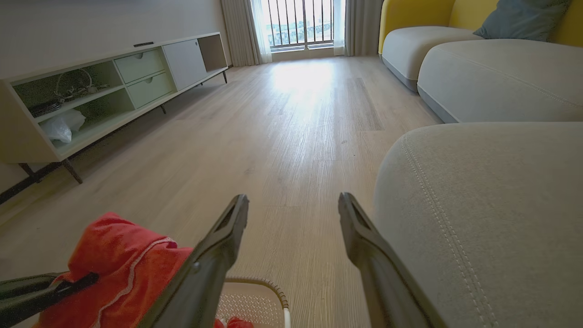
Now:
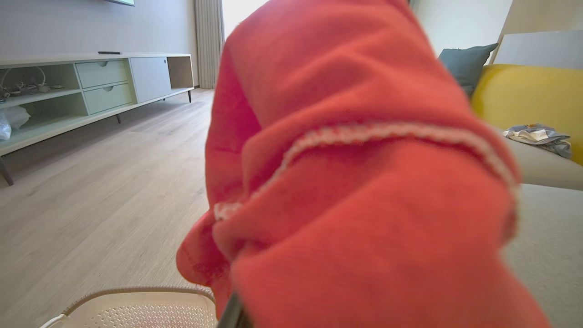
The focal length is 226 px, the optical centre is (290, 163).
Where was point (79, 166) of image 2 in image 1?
[136, 158]
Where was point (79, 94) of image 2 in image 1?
[123, 89]
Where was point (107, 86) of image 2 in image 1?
[147, 78]
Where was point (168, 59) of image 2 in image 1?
[199, 41]
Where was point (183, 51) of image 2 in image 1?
[212, 29]
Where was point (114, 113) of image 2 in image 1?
[158, 104]
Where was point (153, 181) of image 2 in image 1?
[202, 165]
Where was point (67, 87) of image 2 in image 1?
[111, 85]
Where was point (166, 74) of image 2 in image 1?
[200, 56]
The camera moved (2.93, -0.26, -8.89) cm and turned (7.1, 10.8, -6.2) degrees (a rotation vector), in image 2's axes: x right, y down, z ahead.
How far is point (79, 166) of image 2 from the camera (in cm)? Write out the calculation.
Same point in image 1: (136, 158)
Lens distortion: too large to triangulate
Depth ≈ 111.7 cm
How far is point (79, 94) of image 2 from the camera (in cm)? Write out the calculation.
Same point in image 1: (123, 89)
Lens distortion: too large to triangulate
Depth ≈ 121.2 cm
